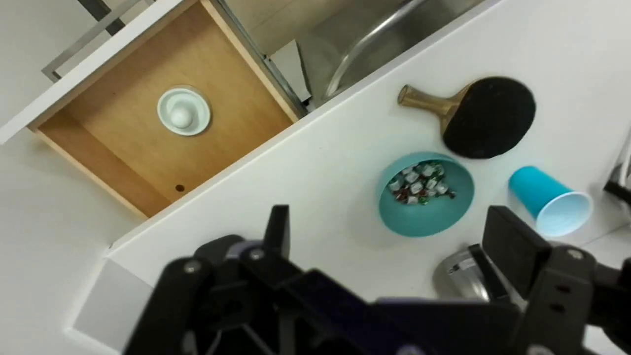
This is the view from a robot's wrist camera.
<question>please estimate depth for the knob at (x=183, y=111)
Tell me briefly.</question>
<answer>Along the camera's viewing axis, the knob at (x=183, y=111) is 0.704 m out.</answer>
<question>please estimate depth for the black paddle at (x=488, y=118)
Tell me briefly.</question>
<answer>Along the camera's viewing axis, the black paddle at (x=488, y=118) is 0.618 m out.</answer>
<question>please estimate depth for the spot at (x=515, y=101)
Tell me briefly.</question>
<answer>Along the camera's viewing axis, the spot at (x=515, y=101) is 0.610 m out.</answer>
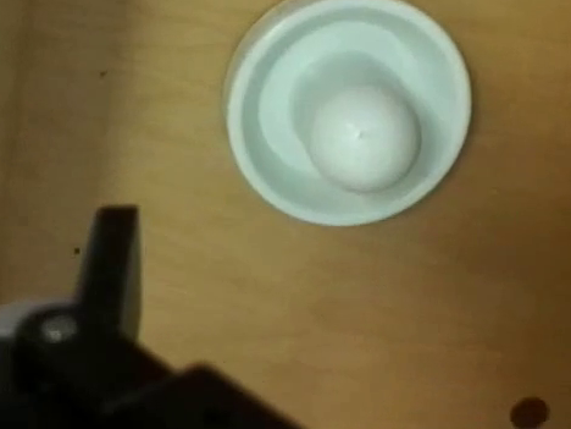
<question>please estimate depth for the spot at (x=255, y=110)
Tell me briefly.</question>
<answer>Along the camera's viewing axis, the spot at (x=255, y=110) is 0.366 m out.</answer>
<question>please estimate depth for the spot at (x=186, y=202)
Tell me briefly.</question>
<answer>Along the camera's viewing axis, the spot at (x=186, y=202) is 0.389 m out.</answer>
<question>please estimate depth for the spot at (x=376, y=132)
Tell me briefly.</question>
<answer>Along the camera's viewing axis, the spot at (x=376, y=132) is 0.324 m out.</answer>
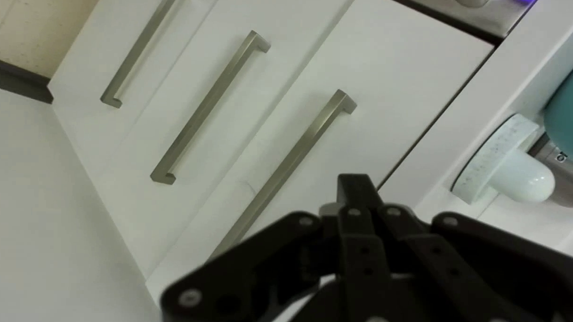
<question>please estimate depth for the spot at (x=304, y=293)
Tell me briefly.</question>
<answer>Along the camera's viewing axis, the spot at (x=304, y=293) is 0.120 m out.</answer>
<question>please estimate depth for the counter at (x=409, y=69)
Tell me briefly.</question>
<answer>Along the camera's viewing axis, the counter at (x=409, y=69) is 0.338 m out.</answer>
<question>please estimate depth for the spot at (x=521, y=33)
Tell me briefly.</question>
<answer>Along the camera's viewing axis, the spot at (x=521, y=33) is 0.294 m out.</answer>
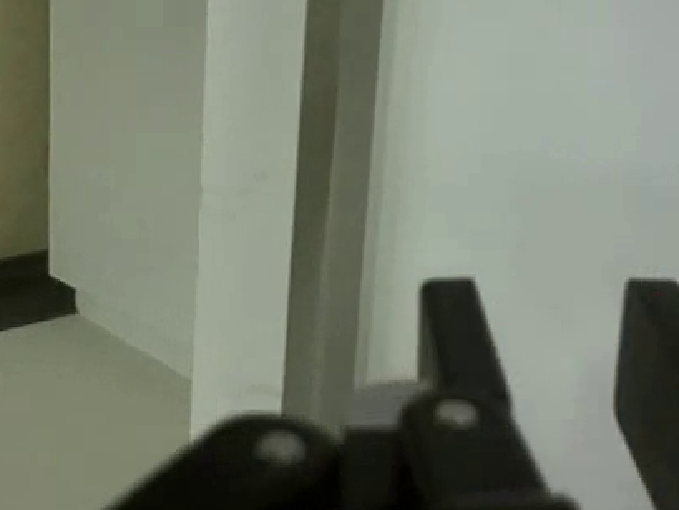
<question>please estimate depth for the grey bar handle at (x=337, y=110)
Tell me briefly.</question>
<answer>Along the camera's viewing axis, the grey bar handle at (x=337, y=110) is 0.256 m out.</answer>
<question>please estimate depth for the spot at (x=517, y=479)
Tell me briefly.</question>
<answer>Along the camera's viewing axis, the spot at (x=517, y=479) is 0.115 m out.</answer>
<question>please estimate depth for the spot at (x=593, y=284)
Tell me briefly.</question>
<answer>Along the camera's viewing axis, the spot at (x=593, y=284) is 0.252 m out.</answer>
